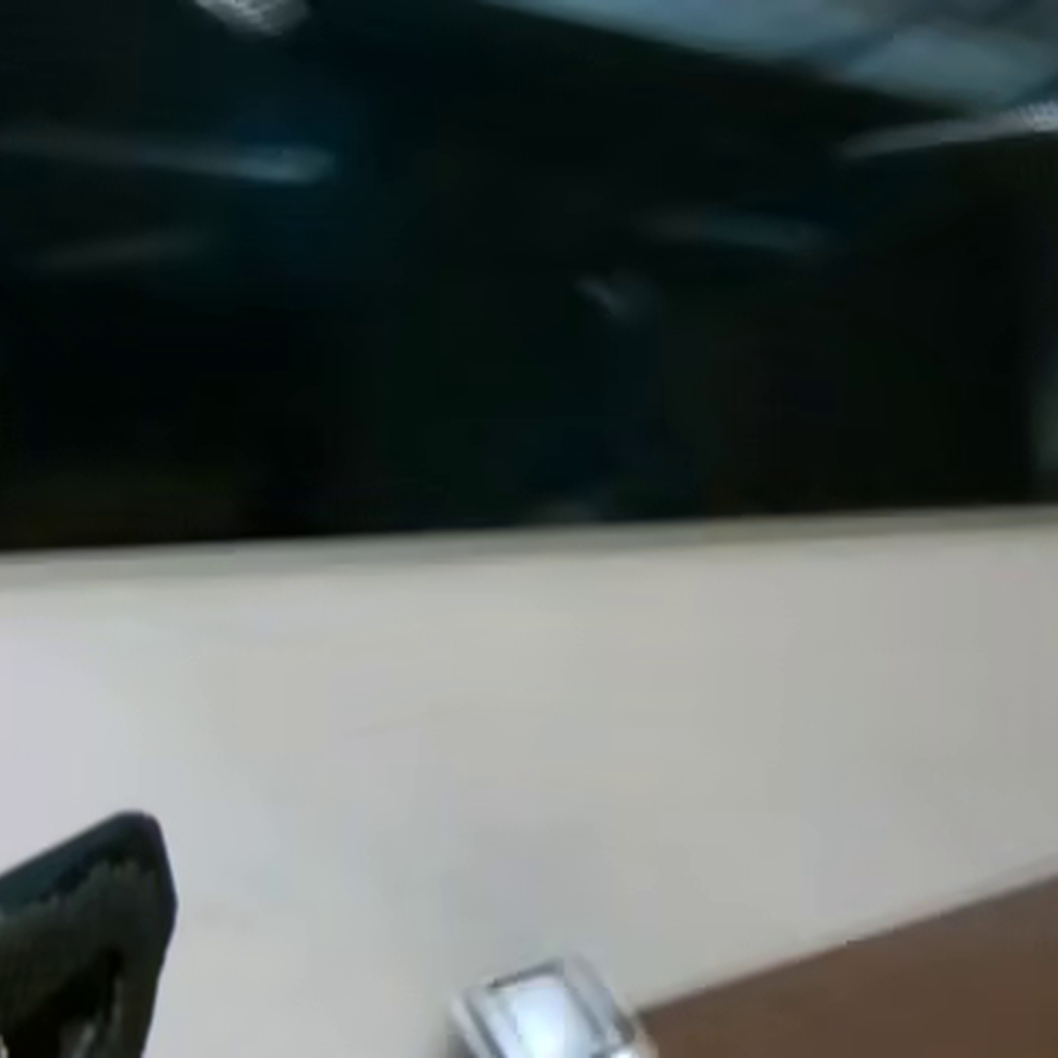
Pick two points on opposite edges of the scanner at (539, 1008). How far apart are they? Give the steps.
True size ≈ 10.9 cm
Endpoints: (454, 1008), (624, 1008)
Size in the image = 624 - 454 = 170 px
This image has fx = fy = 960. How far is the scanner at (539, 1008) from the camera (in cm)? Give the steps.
Distance = focal length × true size / size in the image = 960 × 10.9 / 170 = 61.6 cm
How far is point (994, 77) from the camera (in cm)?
88.3
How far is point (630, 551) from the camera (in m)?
0.736
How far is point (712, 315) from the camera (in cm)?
76.9
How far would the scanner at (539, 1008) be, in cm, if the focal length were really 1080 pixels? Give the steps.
Distance = focal length × true size / size in the image = 1080 × 10.9 / 170 = 69.2 cm
